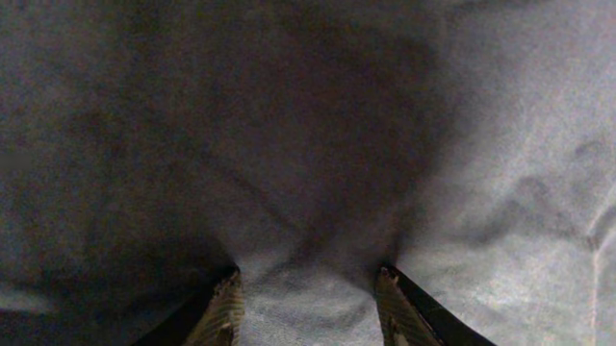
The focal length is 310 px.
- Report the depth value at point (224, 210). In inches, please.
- Around 3.6 in.
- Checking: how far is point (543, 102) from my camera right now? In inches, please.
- Around 4.6 in.
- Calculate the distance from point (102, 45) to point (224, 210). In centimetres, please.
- Around 5.1 cm.
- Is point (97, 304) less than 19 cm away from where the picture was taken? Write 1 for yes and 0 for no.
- 1
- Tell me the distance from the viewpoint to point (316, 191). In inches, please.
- Around 3.9 in.
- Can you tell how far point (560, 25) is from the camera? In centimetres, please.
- Around 11.1 cm.
